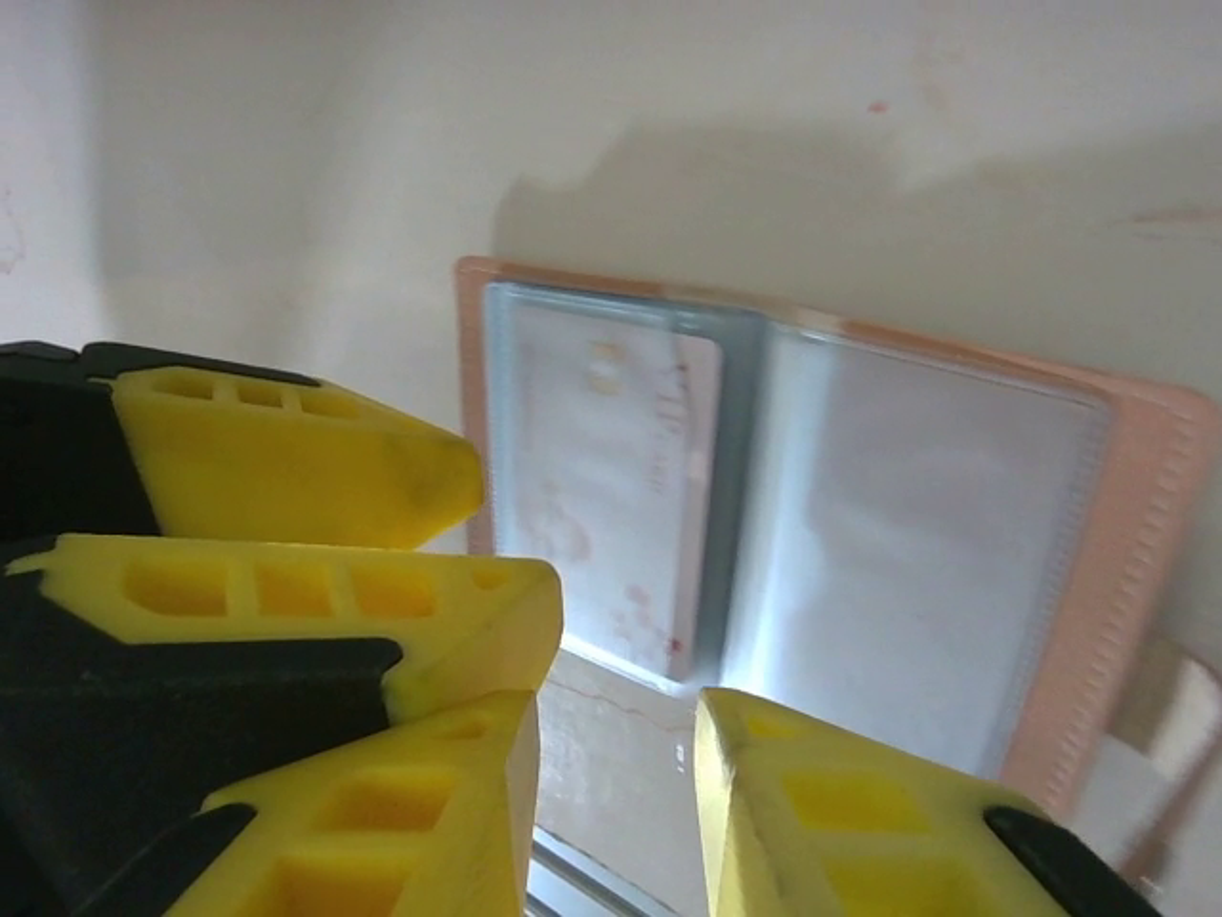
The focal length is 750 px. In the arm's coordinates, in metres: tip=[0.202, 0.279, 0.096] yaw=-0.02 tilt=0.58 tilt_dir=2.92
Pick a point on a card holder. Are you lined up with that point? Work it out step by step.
Card holder: pixel (944, 524)
Going straight down, the gripper lands at: (813, 520)
Offset right in the picture ≈ 0.023 m
Offset up in the picture ≈ 0.003 m
Picture right, in the arm's axes = (cos(yaw), sin(yaw)) = (cos(-0.02), sin(-0.02)) = (1.000, -0.020)
Picture up, in the arm's axes = (-sin(yaw), cos(yaw)) = (0.020, 1.000)
Move = offset right · picture right + offset up · picture up = 0.023 · (1.000, -0.020) + 0.003 · (0.020, 1.000) = (0.023, 0.003) m
New position = tip + move = (0.202, 0.279) + (0.023, 0.003) = (0.225, 0.282) m
Distance to move = √(0.023² + 0.003²) = 0.023 m
Lined up (within 0.02 m)? 0.023 ≥ 0.02, so no
